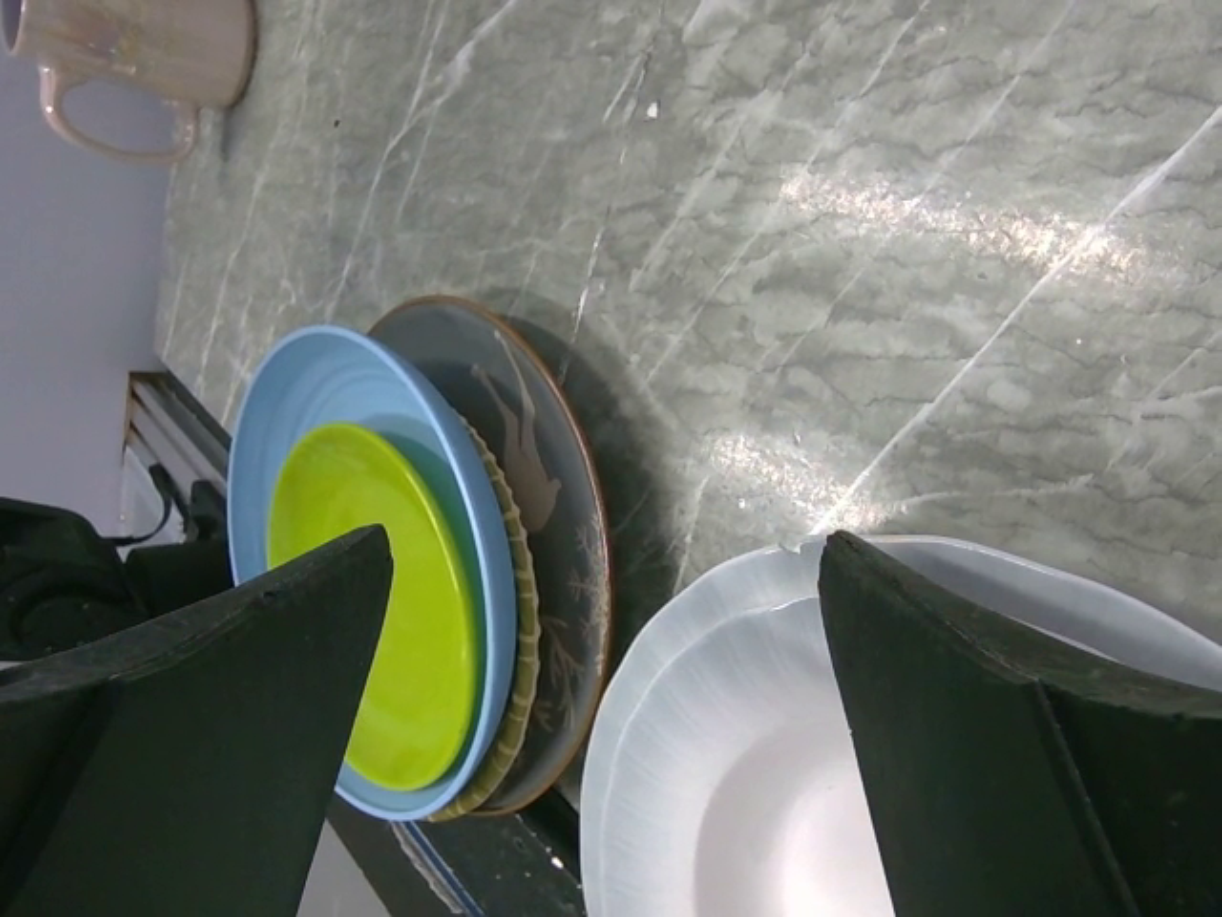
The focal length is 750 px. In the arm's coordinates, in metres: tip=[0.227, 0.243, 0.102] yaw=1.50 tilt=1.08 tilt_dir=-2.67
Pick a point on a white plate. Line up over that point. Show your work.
White plate: pixel (680, 753)
Where the gripper would land: (834, 515)
Offset right in the picture ≈ -0.021 m
Offset up in the picture ≈ -0.063 m
Picture right, in the arm's axes = (cos(yaw), sin(yaw)) = (cos(1.50), sin(1.50)) = (0.071, 0.997)
Picture up, in the arm's axes = (-sin(yaw), cos(yaw)) = (-0.997, 0.071)
Move = offset right · picture right + offset up · picture up = -0.021 · (0.071, 0.997) + (-0.063) · (-0.997, 0.071) = (0.061, -0.025) m
New position = tip + move = (0.227, 0.243) + (0.061, -0.025) = (0.288, 0.218) m
Distance to move = √(0.061² + (-0.025)²) = 0.066 m
Lined up already (within 0.02 m)? 0.066 ≥ 0.02, so no
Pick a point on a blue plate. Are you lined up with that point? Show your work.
Blue plate: pixel (325, 373)
Where the gripper would land: (834, 515)
Offset right in the picture ≈ -0.206 m
Offset up in the picture ≈ 0.050 m
Picture right, in the arm's axes = (cos(yaw), sin(yaw)) = (cos(1.50), sin(1.50)) = (0.071, 0.997)
Picture up, in the arm's axes = (-sin(yaw), cos(yaw)) = (-0.997, 0.071)
Move = offset right · picture right + offset up · picture up = -0.206 · (0.071, 0.997) + 0.050 · (-0.997, 0.071) = (-0.064, -0.202) m
New position = tip + move = (0.227, 0.243) + (-0.064, -0.202) = (0.163, 0.041) m
Distance to move = √((-0.064)² + (-0.202)²) = 0.212 m
Lined up (within 0.02 m)? 0.212 ≥ 0.02, so no
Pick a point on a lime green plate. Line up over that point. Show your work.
Lime green plate: pixel (340, 482)
Where the gripper would land: (834, 515)
Offset right in the picture ≈ -0.197 m
Offset up in the picture ≈ 0.003 m
Picture right, in the arm's axes = (cos(yaw), sin(yaw)) = (cos(1.50), sin(1.50)) = (0.071, 0.997)
Picture up, in the arm's axes = (-sin(yaw), cos(yaw)) = (-0.997, 0.071)
Move = offset right · picture right + offset up · picture up = -0.197 · (0.071, 0.997) + 0.003 · (-0.997, 0.071) = (-0.017, -0.196) m
New position = tip + move = (0.227, 0.243) + (-0.017, -0.196) = (0.210, 0.047) m
Distance to move = √((-0.017)² + (-0.196)²) = 0.197 m
Lined up already (within 0.02 m)? 0.197 ≥ 0.02, so no
